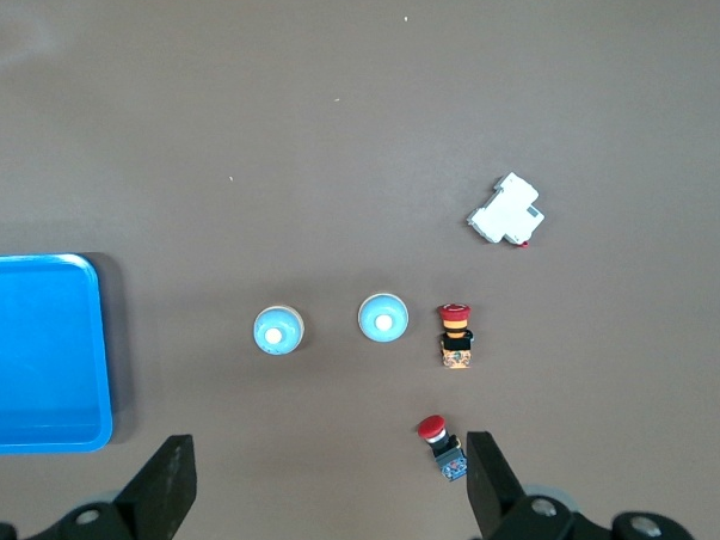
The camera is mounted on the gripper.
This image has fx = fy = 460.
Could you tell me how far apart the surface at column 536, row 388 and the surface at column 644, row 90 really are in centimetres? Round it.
Around 40 cm.
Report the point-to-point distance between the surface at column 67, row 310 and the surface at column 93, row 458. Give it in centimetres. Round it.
My estimate is 21 cm.
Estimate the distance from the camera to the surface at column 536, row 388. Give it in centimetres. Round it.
Roughly 60 cm from the viewpoint.
